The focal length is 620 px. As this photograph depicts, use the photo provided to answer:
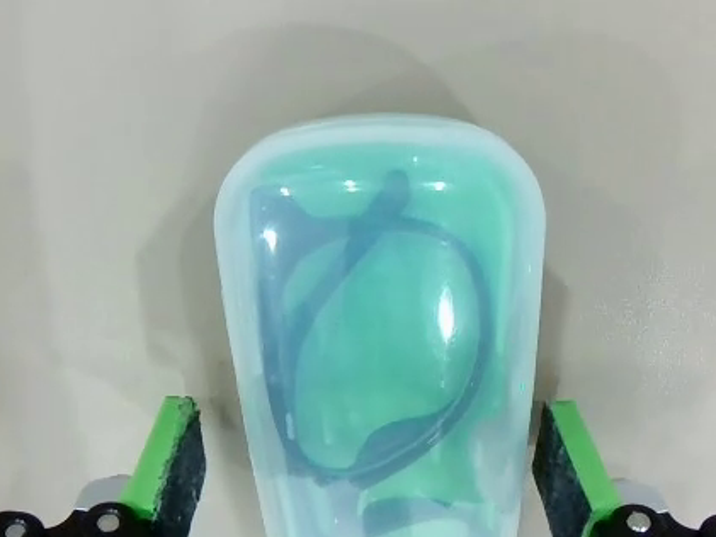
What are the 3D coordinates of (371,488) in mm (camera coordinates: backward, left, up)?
(-128, -3, -48)

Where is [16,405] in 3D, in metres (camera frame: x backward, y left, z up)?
(-0.164, 0.103, -0.042)

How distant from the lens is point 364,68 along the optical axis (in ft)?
0.40

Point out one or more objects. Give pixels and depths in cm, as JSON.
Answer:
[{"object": "mint green case", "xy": [381, 384], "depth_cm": 12.0}]

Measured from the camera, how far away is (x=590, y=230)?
134 millimetres

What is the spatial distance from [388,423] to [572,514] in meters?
0.04

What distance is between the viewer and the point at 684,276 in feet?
0.45

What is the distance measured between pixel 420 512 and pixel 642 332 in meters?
0.07

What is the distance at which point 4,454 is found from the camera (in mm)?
173

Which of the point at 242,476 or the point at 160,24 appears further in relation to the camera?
the point at 242,476

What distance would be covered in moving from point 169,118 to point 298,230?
0.04 m

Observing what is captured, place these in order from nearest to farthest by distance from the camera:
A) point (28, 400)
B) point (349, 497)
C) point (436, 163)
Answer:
point (436, 163)
point (349, 497)
point (28, 400)

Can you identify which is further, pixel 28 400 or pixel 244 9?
pixel 28 400

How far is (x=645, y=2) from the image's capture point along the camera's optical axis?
113mm

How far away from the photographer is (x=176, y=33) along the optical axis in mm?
121

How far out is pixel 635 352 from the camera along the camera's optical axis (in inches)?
5.78

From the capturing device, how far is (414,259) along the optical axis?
11.2cm

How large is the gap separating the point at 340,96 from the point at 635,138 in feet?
0.21
